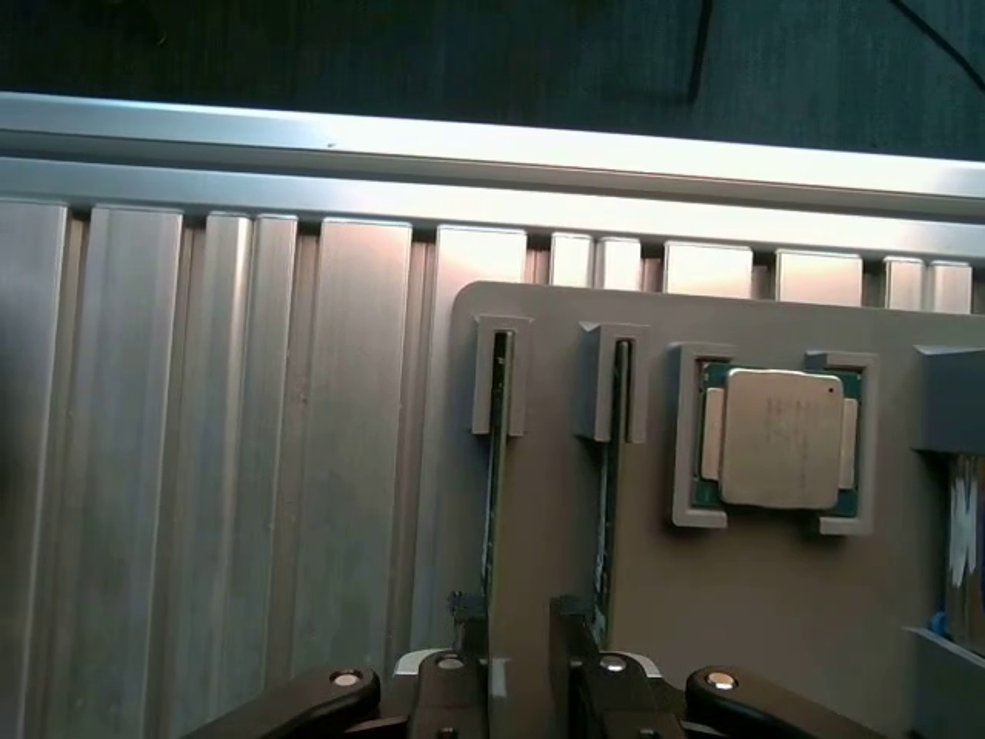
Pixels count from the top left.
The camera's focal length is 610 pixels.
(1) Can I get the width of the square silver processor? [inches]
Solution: 1.5 inches.
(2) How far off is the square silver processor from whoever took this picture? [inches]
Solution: 7.4 inches.
